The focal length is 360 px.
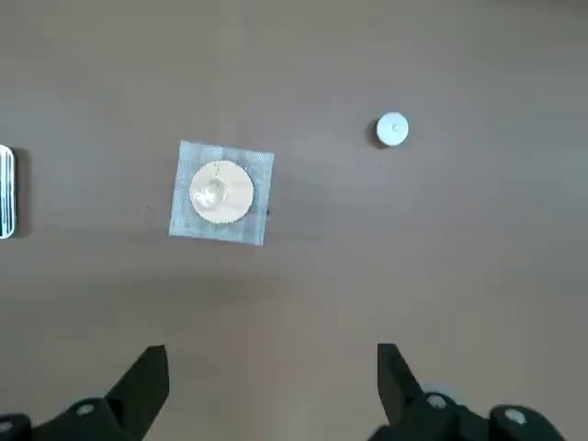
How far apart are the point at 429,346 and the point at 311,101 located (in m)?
0.480

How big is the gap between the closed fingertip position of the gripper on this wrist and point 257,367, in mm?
515

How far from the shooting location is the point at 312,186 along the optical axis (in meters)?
0.607

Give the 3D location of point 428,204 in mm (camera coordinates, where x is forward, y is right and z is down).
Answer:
(619, 232, -31)

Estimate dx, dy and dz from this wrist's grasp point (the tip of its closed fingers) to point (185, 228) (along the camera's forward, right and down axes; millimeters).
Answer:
(317, -138, -46)

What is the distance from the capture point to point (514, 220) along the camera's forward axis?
2.062 feet

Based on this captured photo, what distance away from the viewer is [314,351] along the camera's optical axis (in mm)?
629

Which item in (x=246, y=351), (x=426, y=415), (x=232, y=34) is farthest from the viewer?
(x=246, y=351)

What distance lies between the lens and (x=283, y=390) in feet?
2.072

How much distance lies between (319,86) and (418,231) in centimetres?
30.2

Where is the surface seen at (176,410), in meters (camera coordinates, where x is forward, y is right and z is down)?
(0.624, -0.209, 0.333)

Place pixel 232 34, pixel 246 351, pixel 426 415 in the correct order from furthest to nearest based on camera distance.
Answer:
pixel 246 351 → pixel 232 34 → pixel 426 415

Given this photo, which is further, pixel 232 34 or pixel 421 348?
pixel 421 348

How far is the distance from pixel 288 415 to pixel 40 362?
438mm

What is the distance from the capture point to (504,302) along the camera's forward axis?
0.640 meters

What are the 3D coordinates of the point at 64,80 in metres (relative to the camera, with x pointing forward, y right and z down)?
(0.573, -0.374, -0.230)

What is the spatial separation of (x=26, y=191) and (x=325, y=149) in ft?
1.646

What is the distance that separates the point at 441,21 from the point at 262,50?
1.005 ft

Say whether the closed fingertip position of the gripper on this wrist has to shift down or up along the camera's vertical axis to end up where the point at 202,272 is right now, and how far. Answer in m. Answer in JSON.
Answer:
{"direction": "down", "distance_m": 0.032}

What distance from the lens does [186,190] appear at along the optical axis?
470 millimetres

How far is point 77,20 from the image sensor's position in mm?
567

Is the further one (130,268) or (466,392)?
(466,392)

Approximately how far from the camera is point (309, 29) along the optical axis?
586 millimetres

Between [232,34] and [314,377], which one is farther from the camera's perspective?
[314,377]

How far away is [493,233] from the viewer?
629mm

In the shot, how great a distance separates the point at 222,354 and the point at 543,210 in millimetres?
623

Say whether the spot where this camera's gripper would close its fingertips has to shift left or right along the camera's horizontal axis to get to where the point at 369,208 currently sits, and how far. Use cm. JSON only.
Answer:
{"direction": "right", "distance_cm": 13.7}
